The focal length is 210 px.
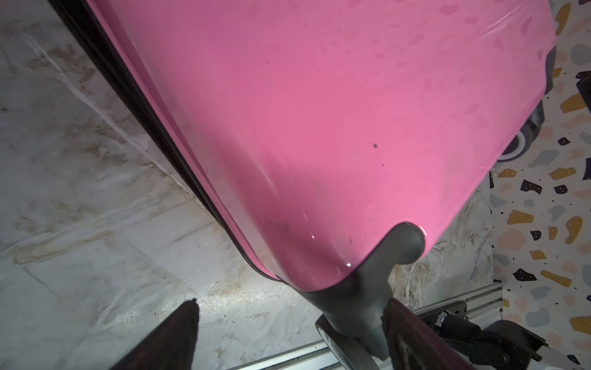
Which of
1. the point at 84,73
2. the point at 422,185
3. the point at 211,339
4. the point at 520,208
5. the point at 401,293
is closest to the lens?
the point at 422,185

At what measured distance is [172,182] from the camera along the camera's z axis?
25.7 cm

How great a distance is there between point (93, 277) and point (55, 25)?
9.92 inches

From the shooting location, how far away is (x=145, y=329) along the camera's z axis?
0.787 feet

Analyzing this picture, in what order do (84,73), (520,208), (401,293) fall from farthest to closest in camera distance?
1. (520,208)
2. (401,293)
3. (84,73)

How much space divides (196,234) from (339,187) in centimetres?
22.6

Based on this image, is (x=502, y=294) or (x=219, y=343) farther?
(x=502, y=294)

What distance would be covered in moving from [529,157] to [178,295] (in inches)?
35.22

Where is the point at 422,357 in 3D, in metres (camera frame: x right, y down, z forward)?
(0.042, 0.051, 0.067)

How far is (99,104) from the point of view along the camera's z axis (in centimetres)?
23.0

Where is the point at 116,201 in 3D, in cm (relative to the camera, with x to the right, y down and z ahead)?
(-19.8, 1.1, 23.3)

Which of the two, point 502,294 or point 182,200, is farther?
point 502,294

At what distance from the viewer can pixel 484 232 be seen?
1.948 feet

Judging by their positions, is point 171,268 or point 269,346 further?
point 269,346

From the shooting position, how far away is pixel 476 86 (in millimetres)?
124

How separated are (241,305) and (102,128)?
0.263m

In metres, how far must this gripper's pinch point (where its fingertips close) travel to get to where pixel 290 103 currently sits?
0.090

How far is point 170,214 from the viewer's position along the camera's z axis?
255 millimetres

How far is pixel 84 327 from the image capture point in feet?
0.713

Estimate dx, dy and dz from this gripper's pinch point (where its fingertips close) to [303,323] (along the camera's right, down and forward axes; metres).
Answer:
(0.017, 0.148, 0.235)

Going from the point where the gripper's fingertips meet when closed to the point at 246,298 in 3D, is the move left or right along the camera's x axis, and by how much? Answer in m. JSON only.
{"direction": "left", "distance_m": 0.066}

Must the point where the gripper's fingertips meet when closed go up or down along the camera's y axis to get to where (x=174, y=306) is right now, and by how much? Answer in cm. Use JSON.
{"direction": "down", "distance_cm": 8.2}

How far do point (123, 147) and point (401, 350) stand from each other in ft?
0.991

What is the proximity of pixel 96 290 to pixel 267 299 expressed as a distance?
20.0 cm

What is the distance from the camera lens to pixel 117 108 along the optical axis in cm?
23.6

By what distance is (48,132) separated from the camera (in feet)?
0.693

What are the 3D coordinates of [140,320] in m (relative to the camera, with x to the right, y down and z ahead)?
(-0.175, 0.140, 0.238)
